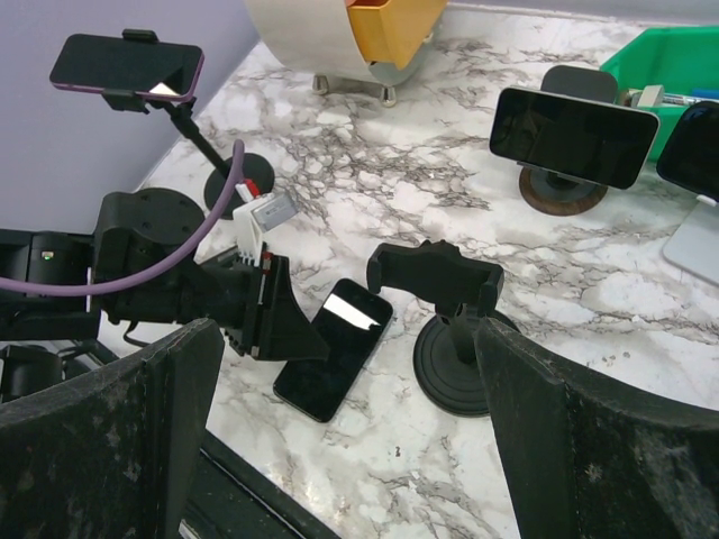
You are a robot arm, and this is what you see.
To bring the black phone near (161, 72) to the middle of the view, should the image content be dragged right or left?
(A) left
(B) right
B
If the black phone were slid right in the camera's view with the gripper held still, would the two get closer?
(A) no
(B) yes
B
